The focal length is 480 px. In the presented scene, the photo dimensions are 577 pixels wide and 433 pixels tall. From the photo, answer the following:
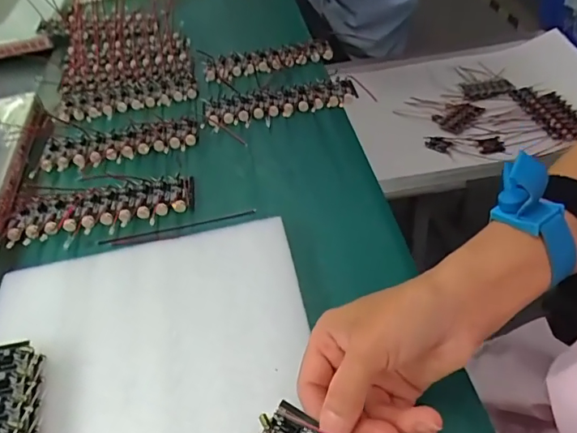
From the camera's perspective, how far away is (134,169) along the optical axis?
45.5 centimetres

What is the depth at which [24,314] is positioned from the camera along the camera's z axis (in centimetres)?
34.4

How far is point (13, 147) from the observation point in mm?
487

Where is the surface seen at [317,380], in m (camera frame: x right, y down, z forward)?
(0.015, 0.086, 0.252)

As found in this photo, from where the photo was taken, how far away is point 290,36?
2.687ft

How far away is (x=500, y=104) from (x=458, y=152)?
6.82 inches

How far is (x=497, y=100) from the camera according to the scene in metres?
0.917

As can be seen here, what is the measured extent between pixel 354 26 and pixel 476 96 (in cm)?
32.2

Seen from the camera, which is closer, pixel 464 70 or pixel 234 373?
pixel 234 373

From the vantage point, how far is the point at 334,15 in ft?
3.496

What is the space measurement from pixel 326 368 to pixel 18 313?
23.4cm

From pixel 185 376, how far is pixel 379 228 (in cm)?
18.0

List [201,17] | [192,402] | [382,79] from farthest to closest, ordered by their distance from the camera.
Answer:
[382,79] → [201,17] → [192,402]

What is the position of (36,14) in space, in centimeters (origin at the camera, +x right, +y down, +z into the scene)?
(-36.3, -29.1, 69.4)

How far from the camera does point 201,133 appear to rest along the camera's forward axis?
1.595 feet

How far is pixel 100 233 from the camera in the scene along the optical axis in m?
0.406

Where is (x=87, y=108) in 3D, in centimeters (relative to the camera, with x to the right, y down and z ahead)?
(-22.9, -12.4, 54.9)

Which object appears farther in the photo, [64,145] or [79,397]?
[64,145]

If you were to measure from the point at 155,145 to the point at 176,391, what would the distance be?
274 mm

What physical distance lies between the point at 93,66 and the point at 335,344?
52.6cm

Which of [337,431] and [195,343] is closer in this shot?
[337,431]

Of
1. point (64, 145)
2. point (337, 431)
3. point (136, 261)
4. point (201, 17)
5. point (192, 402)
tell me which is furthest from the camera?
point (201, 17)

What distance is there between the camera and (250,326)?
31.6cm
